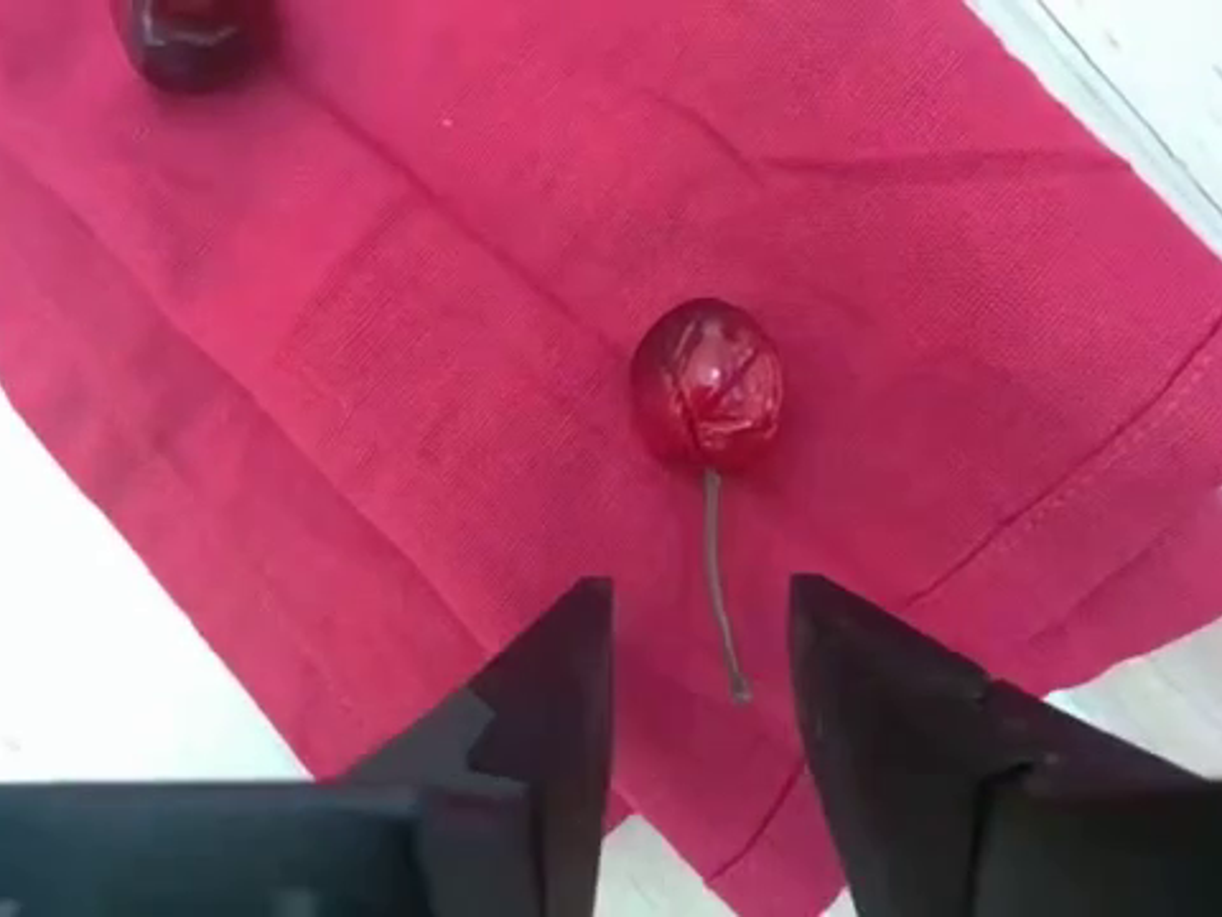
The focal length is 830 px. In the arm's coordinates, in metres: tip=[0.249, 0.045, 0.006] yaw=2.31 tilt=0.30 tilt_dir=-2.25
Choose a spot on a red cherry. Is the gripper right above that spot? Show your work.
Red cherry: pixel (194, 39)
Spot straight below the gripper: (702, 596)
Gap right in the picture ≈ -0.069 m
Gap up in the picture ≈ 0.075 m
Picture right, in the arm's axes = (cos(yaw), sin(yaw)) = (cos(2.31), sin(2.31)) = (-0.674, 0.739)
Picture up, in the arm's axes = (-sin(yaw), cos(yaw)) = (-0.739, -0.674)
Move = gap right × picture right + gap up × picture up = -0.069 × (-0.674, 0.739) + 0.075 × (-0.739, -0.674) = (-0.009, -0.102) m
New position = tip + move = (0.249, 0.045) + (-0.009, -0.102) = (0.240, -0.057) m
Distance to move = √((-0.009)² + (-0.102)²) = 0.102 m
Lined up (within 0.02 m)? 0.102 ≥ 0.02, so no
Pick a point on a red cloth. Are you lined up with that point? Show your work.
Red cloth: pixel (306, 281)
Spot straight below the gripper: (702, 596)
Gap right in the picture ≈ -0.058 m
Gap up in the picture ≈ 0.043 m
Picture right, in the arm's axes = (cos(yaw), sin(yaw)) = (cos(2.31), sin(2.31)) = (-0.674, 0.739)
Picture up, in the arm's axes = (-sin(yaw), cos(yaw)) = (-0.739, -0.674)
Move = gap right × picture right + gap up × picture up = -0.058 × (-0.674, 0.739) + 0.043 × (-0.739, -0.674) = (0.007, -0.072) m
New position = tip + move = (0.249, 0.045) + (0.007, -0.072) = (0.256, -0.027) m
Distance to move = √(0.007² + (-0.072)²) = 0.072 m
Lined up (within 0.02 m)? 0.072 ≥ 0.02, so no
